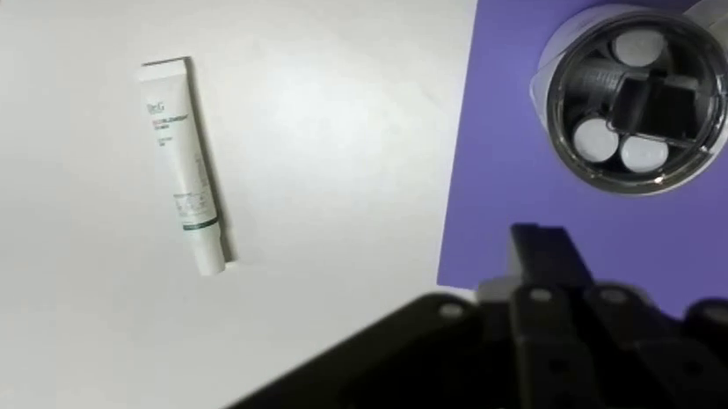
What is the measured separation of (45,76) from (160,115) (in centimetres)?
9.1

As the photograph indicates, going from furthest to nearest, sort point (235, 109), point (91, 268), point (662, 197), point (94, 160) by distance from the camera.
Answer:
point (91, 268)
point (94, 160)
point (235, 109)
point (662, 197)

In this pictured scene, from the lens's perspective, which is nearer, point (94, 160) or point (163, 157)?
point (163, 157)

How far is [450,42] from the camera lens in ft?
1.270

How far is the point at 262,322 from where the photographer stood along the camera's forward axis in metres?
0.480

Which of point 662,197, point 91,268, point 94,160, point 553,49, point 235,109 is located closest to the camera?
point 553,49

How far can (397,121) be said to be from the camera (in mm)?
410

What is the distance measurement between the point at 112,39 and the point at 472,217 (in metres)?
0.260

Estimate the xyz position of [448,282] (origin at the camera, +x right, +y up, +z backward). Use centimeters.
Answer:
(5.8, -5.3, -43.7)

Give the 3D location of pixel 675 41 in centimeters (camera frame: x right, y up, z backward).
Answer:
(14.0, 7.3, -27.7)

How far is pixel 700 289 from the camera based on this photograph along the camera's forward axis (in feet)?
1.319

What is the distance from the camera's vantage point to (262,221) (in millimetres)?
453

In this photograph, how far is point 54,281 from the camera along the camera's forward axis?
50.6cm

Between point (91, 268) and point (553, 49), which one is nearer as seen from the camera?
point (553, 49)

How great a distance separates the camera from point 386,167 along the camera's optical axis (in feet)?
1.383

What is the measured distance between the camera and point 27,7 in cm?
43.9

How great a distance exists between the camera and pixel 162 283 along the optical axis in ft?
1.597

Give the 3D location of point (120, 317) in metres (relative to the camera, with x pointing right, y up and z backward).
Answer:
(-0.181, -0.084, -0.504)

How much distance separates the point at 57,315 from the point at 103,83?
0.188m

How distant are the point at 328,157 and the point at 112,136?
0.150 metres

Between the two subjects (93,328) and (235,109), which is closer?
(235,109)

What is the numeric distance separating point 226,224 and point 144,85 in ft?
0.347

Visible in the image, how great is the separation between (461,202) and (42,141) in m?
0.292
